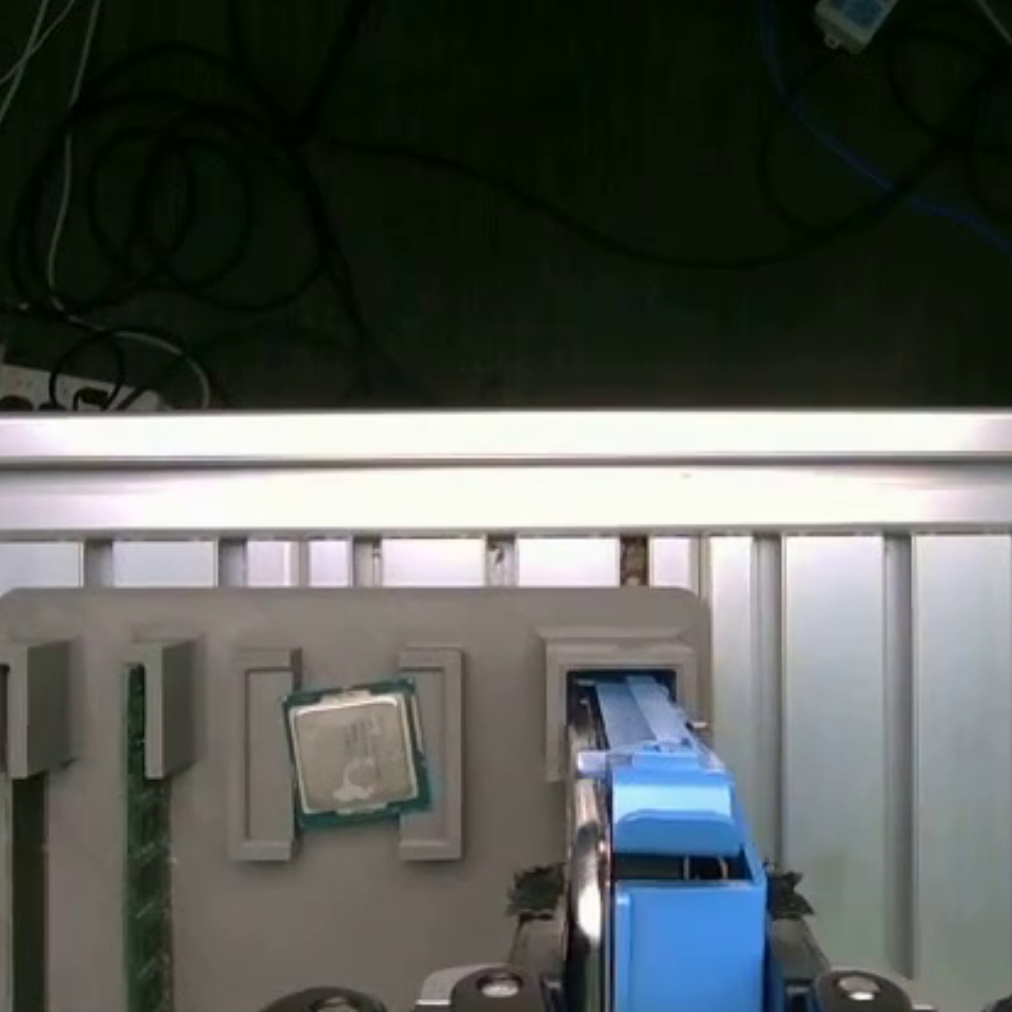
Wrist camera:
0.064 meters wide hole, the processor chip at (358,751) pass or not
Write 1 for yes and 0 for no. 1
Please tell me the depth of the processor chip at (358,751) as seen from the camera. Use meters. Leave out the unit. 0.267
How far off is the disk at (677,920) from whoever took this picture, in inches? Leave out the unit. 5.2
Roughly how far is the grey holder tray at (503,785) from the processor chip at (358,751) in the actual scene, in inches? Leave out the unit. 1.7
